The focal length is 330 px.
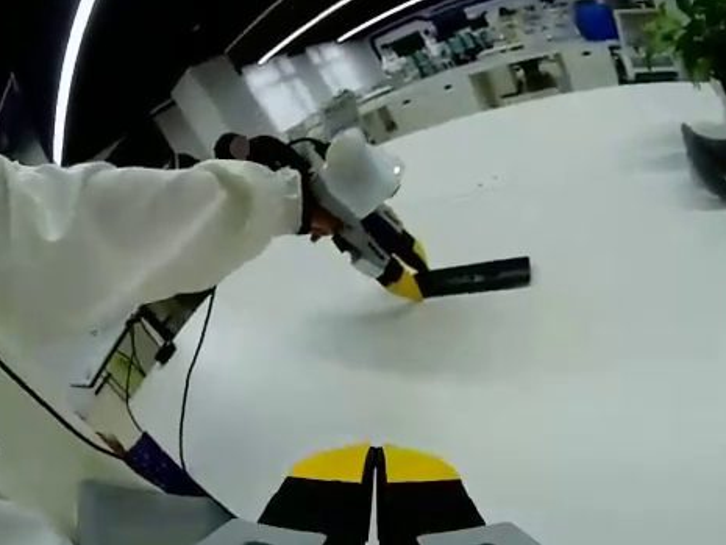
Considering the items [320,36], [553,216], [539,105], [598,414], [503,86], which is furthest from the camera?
[320,36]

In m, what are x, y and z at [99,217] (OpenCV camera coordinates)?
(-0.231, -0.051, 0.218)

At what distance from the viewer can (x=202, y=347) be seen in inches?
23.86

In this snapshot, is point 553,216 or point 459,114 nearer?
point 553,216

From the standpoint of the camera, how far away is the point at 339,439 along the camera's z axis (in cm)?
29.1

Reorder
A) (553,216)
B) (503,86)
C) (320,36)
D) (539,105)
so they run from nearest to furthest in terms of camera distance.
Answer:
(553,216) → (539,105) → (503,86) → (320,36)

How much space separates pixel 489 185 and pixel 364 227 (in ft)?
0.959

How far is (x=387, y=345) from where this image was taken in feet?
1.187

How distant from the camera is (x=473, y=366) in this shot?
28.4cm

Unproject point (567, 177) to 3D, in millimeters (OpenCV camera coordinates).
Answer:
(326, -157, 440)

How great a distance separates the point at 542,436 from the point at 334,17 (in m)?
5.424

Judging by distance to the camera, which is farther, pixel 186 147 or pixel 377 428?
pixel 186 147

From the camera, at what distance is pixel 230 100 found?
3.434 meters

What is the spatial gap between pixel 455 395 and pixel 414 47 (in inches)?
202.76

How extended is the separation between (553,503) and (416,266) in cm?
30.8

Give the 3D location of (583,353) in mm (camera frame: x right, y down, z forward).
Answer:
(188, 68, 230)

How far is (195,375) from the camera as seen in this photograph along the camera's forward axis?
0.530m

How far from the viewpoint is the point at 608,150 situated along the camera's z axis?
437 mm

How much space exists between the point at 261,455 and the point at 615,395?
1.160 feet

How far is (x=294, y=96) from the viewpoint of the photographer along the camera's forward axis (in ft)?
13.664

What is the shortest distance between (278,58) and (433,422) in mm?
5012

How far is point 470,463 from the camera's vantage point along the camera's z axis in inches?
8.38

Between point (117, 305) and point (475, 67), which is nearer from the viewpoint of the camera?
point (117, 305)
